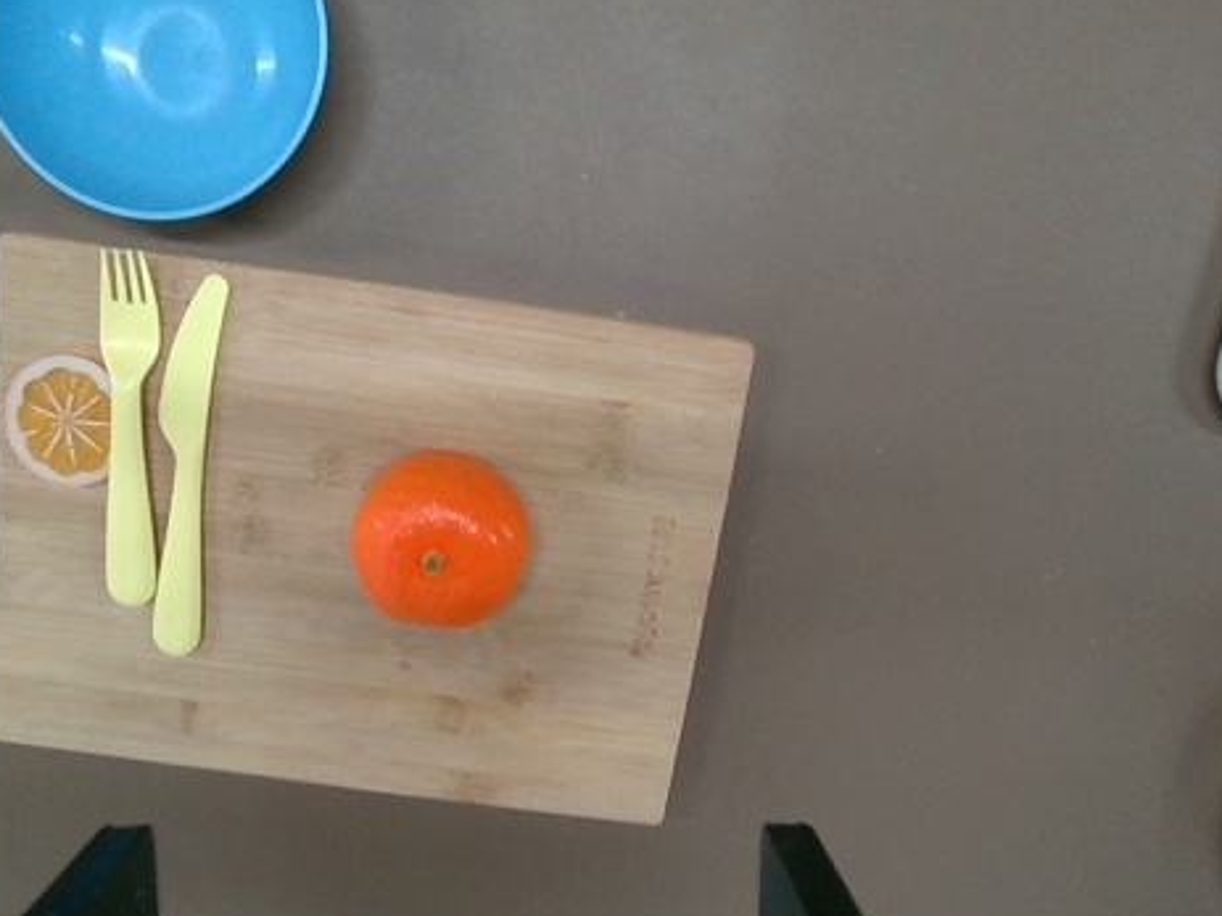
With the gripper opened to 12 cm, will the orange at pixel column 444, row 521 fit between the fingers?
Yes.
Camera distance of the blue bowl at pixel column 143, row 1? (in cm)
41.1 cm.
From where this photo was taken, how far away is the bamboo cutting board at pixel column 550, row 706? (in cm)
48.3 cm.
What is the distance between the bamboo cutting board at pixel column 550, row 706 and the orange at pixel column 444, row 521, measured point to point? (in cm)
12.8 cm.
